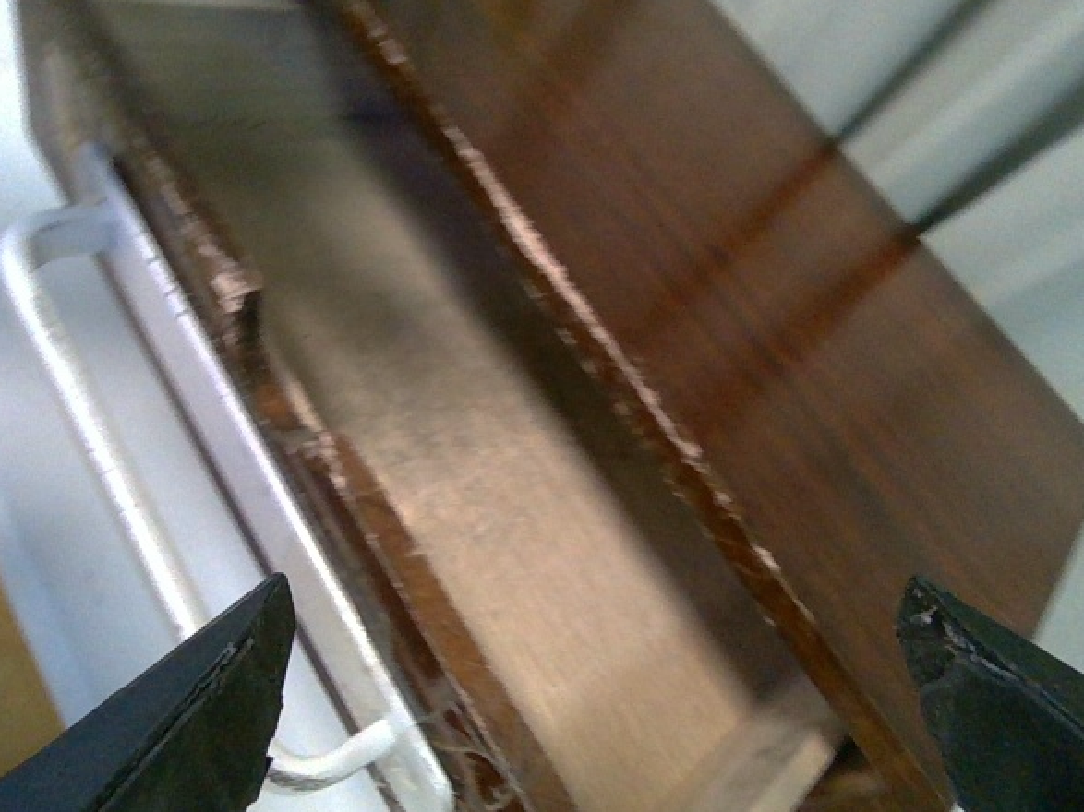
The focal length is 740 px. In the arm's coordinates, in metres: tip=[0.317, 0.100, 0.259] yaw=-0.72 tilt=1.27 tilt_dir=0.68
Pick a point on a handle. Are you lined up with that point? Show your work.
Handle: at (100, 460)
Going straight down, the gripper lands at: (352, 766)
Offset right in the picture ~ -0.072 m
Offset up in the picture ~ 0.059 m
Picture right, in the arm's axes = (cos(yaw), sin(yaw)) = (cos(-0.72), sin(-0.72)) = (0.752, -0.659)
Picture up, in the arm's axes = (-sin(yaw), cos(yaw)) = (0.659, 0.752)
Move = offset right * picture right + offset up * picture up = -0.072 * (0.752, -0.659) + 0.059 * (0.659, 0.752) = (-0.015, 0.092) m
Target = tip + move = (0.317, 0.100) + (-0.015, 0.092) = (0.302, 0.192) m
Length of the move = sqrt((-0.015)**2 + 0.092**2) = 0.093 m
Lined up (within 0.02 m)? 0.093 >= 0.02, so no
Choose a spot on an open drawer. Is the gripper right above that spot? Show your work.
Open drawer: at (469, 515)
Going straight down, the gripper lands at: (352, 766)
Offset right in the picture ~ 0.038 m
Offset up in the picture ~ 0.096 m
Picture right, in the arm's axes = (cos(yaw), sin(yaw)) = (cos(-0.72), sin(-0.72)) = (0.752, -0.659)
Picture up, in the arm's axes = (-sin(yaw), cos(yaw)) = (0.659, 0.752)
Move = offset right * picture right + offset up * picture up = 0.038 * (0.752, -0.659) + 0.096 * (0.659, 0.752) = (0.092, 0.047) m
Target = tip + move = (0.317, 0.100) + (0.092, 0.047) = (0.409, 0.147) m
Length of the move = sqrt(0.092**2 + 0.047**2) = 0.103 m
Lined up (within 0.02 m)? 0.103 >= 0.02, so no
